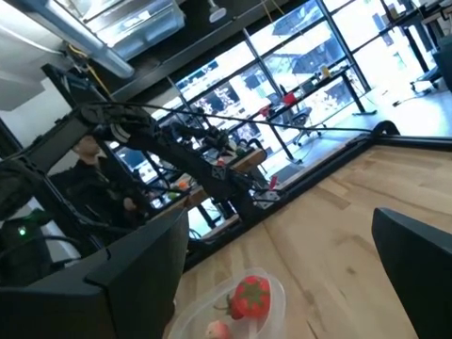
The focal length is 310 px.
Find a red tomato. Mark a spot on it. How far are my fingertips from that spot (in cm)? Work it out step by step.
Where the fingertips would meet: at (290, 220), depth ≈ 10.9 cm
Red tomato: at (252, 292), depth ≈ 40.8 cm
Forward = object depth − fingertip depth = 40.8 − 10.9 = 29.9 cm
Right of the fingertips ≈ -2.1 cm
Down from the fingertips ≈ 14.7 cm
Total distance = √(forward² + right² + down²) = √(29.9² + (-2.1)² + 14.7²) = 33.4 cm
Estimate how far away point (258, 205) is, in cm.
77.3
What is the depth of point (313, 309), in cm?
38.5
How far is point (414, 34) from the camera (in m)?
3.61
